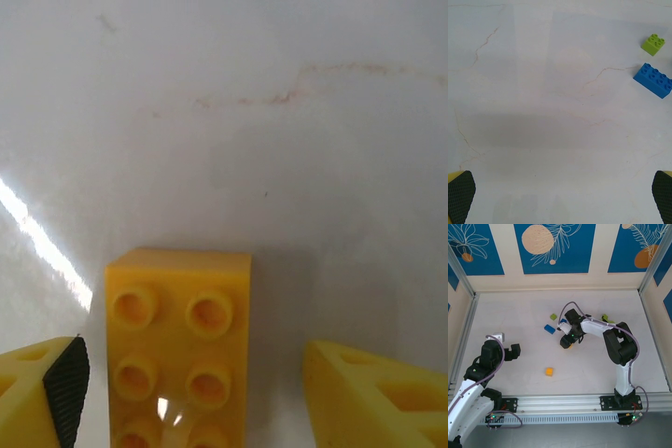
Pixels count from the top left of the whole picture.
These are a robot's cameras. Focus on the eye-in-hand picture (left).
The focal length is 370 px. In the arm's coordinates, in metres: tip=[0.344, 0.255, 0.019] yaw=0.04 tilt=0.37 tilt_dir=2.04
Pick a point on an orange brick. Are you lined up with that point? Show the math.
Orange brick: pixel (176, 336)
Where the gripper would land: (193, 355)
Error right in the image ≈ -0.002 m
Error up in the image ≈ 0.011 m
Image right, in the arm's axes = (cos(yaw), sin(yaw)) = (cos(0.04), sin(0.04)) = (0.999, 0.040)
Image up, in the arm's axes = (-sin(yaw), cos(yaw)) = (-0.040, 0.999)
Move = error right × image right + error up × image up = -0.002 × (0.999, 0.040) + 0.011 × (-0.040, 0.999) = (-0.002, 0.011) m
New position = tip + move = (0.344, 0.255) + (-0.002, 0.011) = (0.342, 0.266) m
Distance to move = √((-0.002)² + 0.011²) = 0.011 m
Lined up (within 0.02 m)? 0.011 < 0.02, so yes
